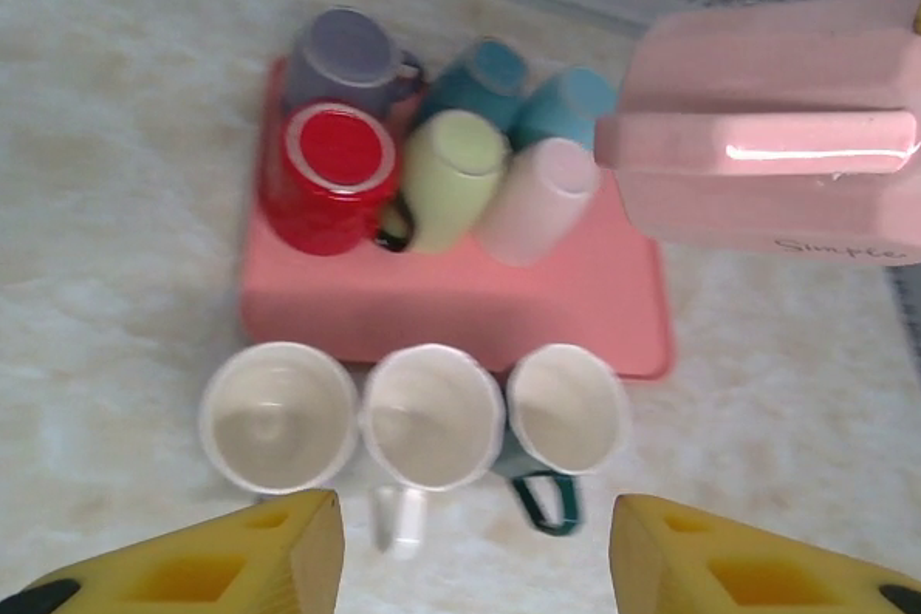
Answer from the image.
If this camera image were flipped horizontally twice, which side of the white handle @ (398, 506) would the green mug @ (564, 395) be on: left or right? Format: JSON
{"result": "right"}
Held up as a printed transparency and seen from its reverse side, which side of the red mug @ (333, 169) would the green mug @ (564, 395) be on, left or right? Format: JSON
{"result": "left"}
If the wrist camera were remounted upside down, on which side of the gripper would the white handle show up in its photos, right or left? Format: JSON
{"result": "right"}
In the camera image, does the red mug @ (333, 169) fail to be on the gripper's right? Format: JSON
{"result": "yes"}
